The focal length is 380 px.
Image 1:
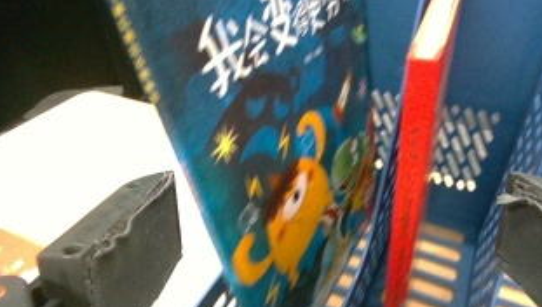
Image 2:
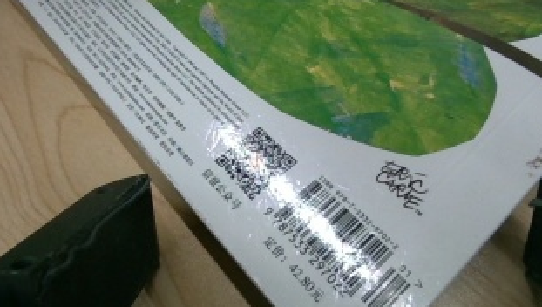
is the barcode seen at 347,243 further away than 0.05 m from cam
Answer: Yep
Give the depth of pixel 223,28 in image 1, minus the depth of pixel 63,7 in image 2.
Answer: 0.036 m
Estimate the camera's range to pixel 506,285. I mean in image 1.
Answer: 0.317 m
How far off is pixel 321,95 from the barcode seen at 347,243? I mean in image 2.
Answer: 0.045 m
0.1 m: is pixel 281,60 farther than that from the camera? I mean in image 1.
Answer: Yep
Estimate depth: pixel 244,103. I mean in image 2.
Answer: 0.112 m
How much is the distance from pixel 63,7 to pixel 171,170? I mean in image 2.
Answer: 0.080 m
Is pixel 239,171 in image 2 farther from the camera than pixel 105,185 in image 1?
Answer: Nope
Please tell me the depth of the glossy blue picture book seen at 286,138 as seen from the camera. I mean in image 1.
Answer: 0.232 m
